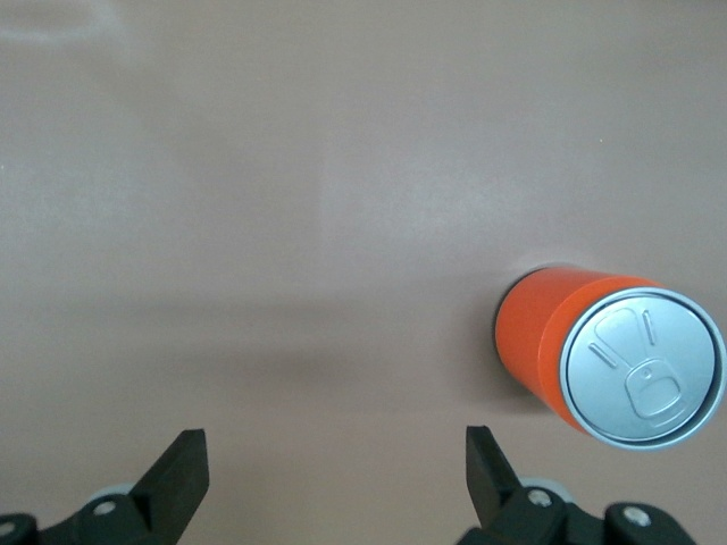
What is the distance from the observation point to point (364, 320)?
0.634 m

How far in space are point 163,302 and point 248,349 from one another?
14.1 cm

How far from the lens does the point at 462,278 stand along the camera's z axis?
2.053ft

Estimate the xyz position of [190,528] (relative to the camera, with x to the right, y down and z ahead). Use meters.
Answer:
(-0.269, 0.388, 0.664)

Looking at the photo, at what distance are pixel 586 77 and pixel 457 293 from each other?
34.7 centimetres

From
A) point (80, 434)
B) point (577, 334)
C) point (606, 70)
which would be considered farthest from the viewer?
point (80, 434)

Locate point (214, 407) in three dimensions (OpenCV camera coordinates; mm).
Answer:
(-226, 197, 649)

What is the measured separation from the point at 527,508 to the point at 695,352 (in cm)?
43.0

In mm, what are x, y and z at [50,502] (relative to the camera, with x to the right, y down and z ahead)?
(-481, 348, 664)

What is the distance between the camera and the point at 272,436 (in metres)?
0.651

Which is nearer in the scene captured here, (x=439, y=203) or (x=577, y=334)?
(x=577, y=334)

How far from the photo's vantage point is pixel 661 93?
0.600 meters

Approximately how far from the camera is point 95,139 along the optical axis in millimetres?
620

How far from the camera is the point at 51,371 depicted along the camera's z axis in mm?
648

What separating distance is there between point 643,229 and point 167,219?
0.676 m

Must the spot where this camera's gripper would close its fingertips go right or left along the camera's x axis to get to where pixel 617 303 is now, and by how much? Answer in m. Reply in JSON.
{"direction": "right", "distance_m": 0.255}

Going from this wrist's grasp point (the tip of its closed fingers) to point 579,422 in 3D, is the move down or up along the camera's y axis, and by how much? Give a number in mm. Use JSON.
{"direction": "down", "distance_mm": 89}

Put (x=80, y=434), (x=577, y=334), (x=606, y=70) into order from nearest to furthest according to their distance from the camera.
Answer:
(x=577, y=334), (x=606, y=70), (x=80, y=434)

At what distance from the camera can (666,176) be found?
0.608 metres

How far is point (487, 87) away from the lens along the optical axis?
60.4cm

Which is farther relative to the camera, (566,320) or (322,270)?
(322,270)

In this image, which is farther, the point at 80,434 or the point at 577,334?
the point at 80,434

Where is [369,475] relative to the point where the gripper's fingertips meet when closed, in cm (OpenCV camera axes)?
(1.6, 24.0, 48.9)

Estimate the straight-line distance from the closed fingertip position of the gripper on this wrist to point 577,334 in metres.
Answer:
0.344

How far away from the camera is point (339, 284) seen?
0.630 meters

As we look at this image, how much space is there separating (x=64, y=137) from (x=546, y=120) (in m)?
0.682

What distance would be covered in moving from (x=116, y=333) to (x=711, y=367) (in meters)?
0.741
